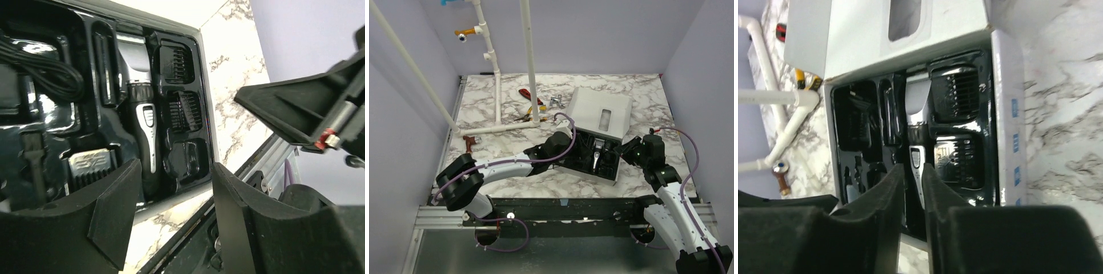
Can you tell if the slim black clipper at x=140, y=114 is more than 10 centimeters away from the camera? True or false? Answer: True
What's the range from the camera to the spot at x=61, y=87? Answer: It's about 19.4 centimeters away.
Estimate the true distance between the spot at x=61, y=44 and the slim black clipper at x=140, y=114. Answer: The distance is about 9.7 centimeters.
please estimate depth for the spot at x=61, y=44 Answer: 20.6 centimeters.
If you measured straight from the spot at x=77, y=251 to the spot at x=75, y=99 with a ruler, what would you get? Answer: The distance is about 16.6 centimeters.
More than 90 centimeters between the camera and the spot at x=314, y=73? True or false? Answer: False
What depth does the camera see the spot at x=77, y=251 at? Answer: The spot at x=77, y=251 sits about 6.6 centimeters away.
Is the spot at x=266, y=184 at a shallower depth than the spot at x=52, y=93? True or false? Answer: False
